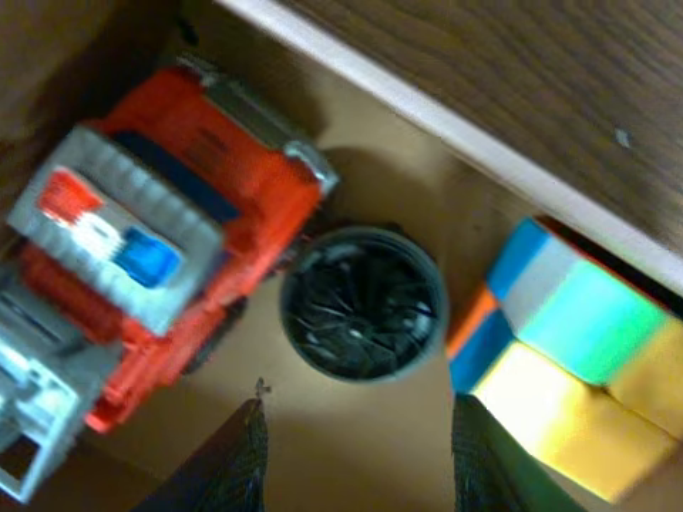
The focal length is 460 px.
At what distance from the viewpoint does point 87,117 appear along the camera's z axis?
0.135 metres

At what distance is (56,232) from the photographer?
95 millimetres

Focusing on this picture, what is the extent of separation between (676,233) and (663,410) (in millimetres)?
67

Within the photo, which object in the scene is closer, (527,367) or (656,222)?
(527,367)

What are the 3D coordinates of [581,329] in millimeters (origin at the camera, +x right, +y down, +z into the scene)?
(57, 17, 109)

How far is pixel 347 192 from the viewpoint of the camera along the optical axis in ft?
0.513

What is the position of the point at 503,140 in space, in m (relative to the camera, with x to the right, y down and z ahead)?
(0.052, -0.037, 0.148)

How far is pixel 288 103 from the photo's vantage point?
0.493ft

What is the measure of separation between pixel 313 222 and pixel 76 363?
0.277ft

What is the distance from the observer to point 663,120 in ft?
0.461

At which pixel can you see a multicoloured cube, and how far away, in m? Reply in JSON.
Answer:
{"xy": [592, 349], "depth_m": 0.109}

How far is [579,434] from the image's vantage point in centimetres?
11.6

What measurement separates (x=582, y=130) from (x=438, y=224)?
0.175 ft

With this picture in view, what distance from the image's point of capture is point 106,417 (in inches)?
4.57

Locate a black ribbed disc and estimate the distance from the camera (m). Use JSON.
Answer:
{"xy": [363, 302], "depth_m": 0.141}

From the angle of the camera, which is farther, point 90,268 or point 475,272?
point 475,272

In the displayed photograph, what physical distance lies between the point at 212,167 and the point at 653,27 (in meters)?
0.134

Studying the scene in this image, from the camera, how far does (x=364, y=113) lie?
0.487ft

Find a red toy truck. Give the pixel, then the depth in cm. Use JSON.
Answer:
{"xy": [138, 270], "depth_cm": 9.5}

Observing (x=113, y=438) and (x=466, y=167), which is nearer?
(x=466, y=167)
